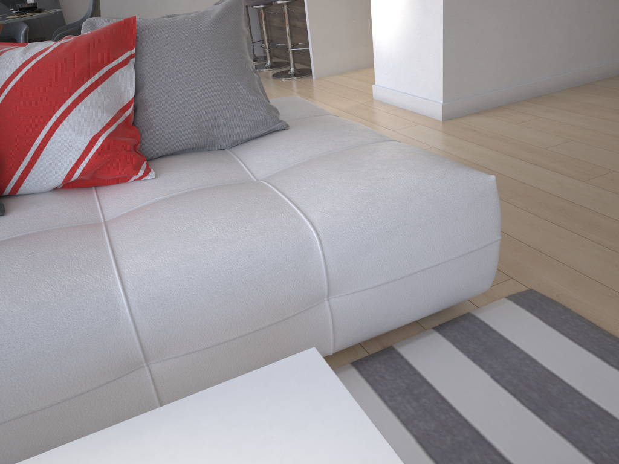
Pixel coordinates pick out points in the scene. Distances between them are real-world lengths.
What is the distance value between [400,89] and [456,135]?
2.40ft

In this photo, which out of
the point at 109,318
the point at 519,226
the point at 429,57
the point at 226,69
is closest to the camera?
the point at 109,318

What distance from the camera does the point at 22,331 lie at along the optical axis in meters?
0.97

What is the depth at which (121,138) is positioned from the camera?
1463 millimetres

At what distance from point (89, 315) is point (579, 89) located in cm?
335

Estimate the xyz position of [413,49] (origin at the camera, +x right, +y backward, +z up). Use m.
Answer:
(0.62, -3.18, 1.09)

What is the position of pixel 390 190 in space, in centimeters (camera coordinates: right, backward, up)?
(19, -126, 10)

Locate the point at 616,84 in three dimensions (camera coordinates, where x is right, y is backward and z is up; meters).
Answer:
(1.93, -3.37, 0.93)

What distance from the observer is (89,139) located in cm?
143

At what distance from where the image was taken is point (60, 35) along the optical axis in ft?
13.4

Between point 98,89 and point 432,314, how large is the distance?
3.65 ft

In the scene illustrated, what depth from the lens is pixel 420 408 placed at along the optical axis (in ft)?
3.91

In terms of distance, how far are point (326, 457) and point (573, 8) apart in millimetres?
3454

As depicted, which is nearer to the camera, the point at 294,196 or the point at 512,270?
the point at 294,196

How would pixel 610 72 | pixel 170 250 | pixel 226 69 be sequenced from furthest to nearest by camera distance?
pixel 610 72 → pixel 226 69 → pixel 170 250

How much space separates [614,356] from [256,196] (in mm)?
933

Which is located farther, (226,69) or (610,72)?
(610,72)

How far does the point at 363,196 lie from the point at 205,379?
1.76 feet

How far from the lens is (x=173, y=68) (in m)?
1.57

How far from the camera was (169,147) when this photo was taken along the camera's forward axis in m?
1.61

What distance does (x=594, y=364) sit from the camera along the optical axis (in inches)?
49.4

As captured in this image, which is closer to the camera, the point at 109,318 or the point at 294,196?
the point at 109,318

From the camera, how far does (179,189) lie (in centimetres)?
142
